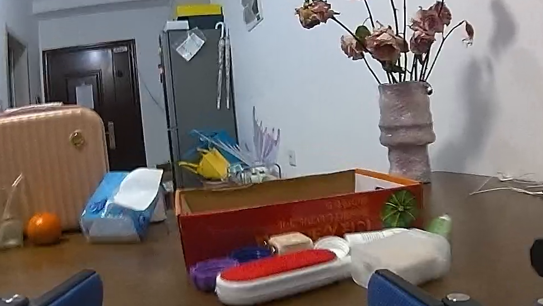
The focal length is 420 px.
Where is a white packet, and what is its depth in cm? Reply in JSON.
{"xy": [403, 256], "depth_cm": 36.3}
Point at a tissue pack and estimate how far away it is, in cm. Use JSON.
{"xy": [122, 209], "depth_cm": 63.1}
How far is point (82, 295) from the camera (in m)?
0.12
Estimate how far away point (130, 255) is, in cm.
57.7
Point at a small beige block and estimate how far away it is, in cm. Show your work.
Location: (289, 243)
Edges: (269, 246), (310, 238)
Size in the image = √((310 − 269)² + (246 − 238)²) = 42 px
Physical size ≈ 4.9 cm
Distance from the camera = focal length × physical size / size in the image = 420 × 4.9 / 42 = 49.0 cm
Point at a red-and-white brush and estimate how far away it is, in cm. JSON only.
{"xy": [278, 277], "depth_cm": 38.1}
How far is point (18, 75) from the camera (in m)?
3.93
